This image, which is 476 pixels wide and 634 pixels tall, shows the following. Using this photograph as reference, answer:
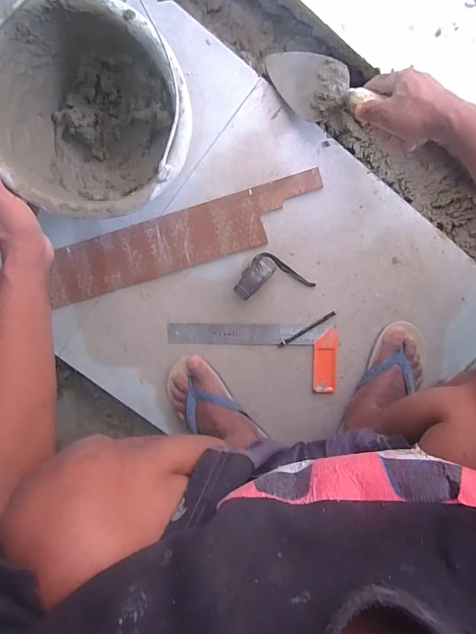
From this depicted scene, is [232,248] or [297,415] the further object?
[297,415]

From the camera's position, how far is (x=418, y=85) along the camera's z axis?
0.373 m

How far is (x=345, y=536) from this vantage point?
214 mm

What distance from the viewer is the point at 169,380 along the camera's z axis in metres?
0.663

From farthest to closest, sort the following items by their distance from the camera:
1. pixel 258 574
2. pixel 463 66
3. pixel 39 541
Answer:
pixel 463 66 > pixel 39 541 > pixel 258 574

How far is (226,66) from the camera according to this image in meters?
0.568

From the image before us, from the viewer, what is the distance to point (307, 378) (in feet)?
2.126

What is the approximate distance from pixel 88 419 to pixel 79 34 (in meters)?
0.647

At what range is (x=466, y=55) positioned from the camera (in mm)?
483

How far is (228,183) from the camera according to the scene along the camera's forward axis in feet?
1.962

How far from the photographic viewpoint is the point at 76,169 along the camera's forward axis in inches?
21.13

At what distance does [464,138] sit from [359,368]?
1.327ft

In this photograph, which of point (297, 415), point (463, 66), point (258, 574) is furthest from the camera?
point (297, 415)

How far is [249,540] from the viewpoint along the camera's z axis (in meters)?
0.212

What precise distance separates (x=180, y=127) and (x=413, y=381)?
52.8 centimetres

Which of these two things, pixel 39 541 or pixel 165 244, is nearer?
pixel 39 541

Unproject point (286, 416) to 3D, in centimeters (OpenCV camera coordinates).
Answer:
(9.4, 18.9, 67.7)

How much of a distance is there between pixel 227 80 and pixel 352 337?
1.582ft

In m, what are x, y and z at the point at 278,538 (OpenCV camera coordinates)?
(0.025, 0.133, 0.216)

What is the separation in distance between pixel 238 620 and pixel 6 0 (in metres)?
0.610

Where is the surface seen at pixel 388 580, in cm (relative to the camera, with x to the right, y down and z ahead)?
(8.5, 14.8, 19.8)

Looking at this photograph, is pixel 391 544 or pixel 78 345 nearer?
pixel 391 544

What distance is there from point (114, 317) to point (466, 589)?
60.2cm
